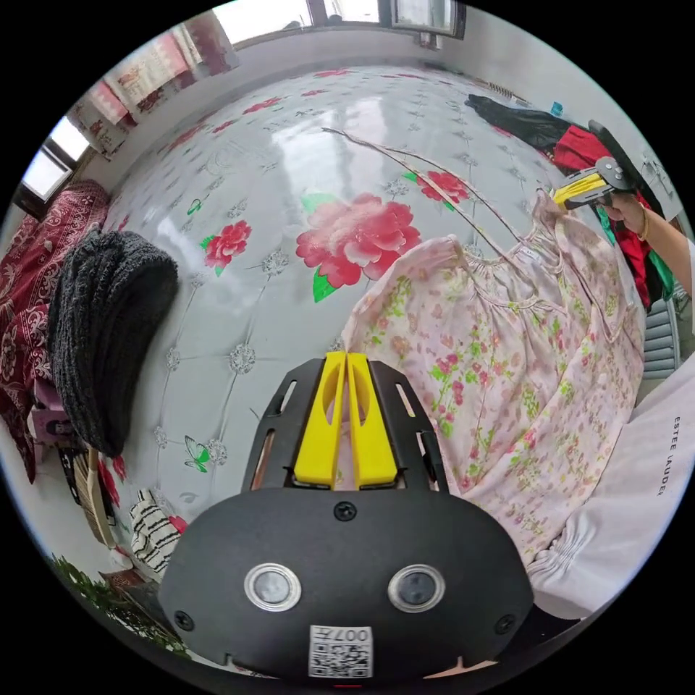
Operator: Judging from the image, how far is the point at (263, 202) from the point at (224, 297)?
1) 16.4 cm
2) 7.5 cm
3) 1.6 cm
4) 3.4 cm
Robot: 1
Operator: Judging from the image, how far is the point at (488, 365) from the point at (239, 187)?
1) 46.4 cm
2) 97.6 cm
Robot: 1
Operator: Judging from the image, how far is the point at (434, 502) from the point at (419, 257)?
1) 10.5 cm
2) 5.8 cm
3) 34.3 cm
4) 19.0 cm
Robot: 4
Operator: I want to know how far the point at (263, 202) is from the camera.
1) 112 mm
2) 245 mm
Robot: 2
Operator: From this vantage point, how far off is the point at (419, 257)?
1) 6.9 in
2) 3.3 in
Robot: 1
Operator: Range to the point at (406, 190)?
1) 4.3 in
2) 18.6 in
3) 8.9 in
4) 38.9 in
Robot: 3
